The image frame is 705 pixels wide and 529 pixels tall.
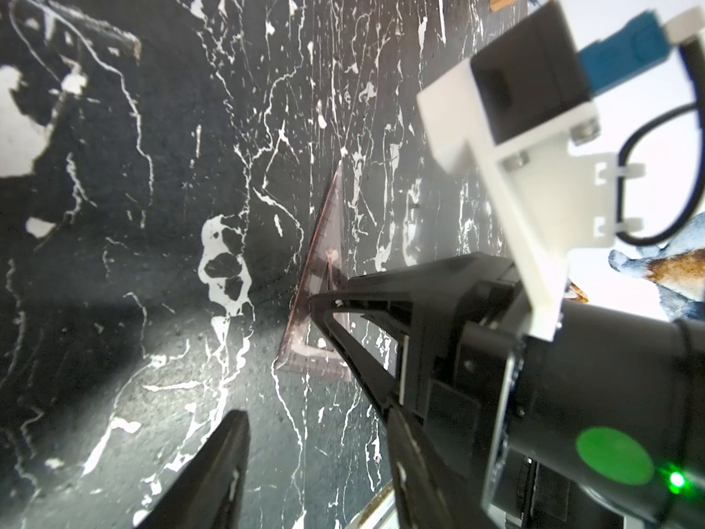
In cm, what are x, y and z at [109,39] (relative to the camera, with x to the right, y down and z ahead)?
(-8.1, -7.0, 8.8)

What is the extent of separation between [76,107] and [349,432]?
21.4 cm

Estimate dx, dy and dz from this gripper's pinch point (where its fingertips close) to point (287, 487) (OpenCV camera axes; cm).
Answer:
(-2.7, 6.8, 6.9)

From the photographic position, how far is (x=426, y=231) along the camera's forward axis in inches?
10.97

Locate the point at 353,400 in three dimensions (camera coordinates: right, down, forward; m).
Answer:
(-0.001, 0.088, 0.207)

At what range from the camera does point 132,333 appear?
3.91 inches

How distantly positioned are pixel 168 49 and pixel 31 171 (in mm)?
62

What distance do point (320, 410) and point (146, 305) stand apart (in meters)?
0.12

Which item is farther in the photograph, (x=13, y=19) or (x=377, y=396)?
(x=377, y=396)

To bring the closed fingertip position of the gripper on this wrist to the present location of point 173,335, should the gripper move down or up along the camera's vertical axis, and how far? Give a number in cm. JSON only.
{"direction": "up", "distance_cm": 2.2}

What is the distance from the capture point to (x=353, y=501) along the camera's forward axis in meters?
0.21

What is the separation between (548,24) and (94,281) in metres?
0.16

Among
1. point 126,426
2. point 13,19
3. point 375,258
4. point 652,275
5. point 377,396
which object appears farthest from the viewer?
point 652,275

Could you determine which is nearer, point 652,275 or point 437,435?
point 437,435

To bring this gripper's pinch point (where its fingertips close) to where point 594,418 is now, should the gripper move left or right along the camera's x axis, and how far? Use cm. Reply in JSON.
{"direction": "right", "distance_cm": 8.9}

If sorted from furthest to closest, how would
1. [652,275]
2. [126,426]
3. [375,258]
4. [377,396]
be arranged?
[652,275] → [375,258] → [377,396] → [126,426]

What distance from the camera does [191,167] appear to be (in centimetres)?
11.2

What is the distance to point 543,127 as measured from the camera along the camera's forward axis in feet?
0.32

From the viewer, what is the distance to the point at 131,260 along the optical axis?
9.8cm

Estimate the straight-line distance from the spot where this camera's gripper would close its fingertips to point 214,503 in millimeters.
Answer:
35

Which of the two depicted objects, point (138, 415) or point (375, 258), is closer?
point (138, 415)

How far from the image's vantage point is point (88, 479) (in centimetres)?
9.2

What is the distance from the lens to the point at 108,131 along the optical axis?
90 millimetres

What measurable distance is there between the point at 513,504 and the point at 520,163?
371 millimetres

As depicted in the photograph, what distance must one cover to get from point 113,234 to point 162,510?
80mm

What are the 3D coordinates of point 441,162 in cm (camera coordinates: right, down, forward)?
(3.2, -3.6, 11.3)

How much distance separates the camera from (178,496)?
0.195 ft
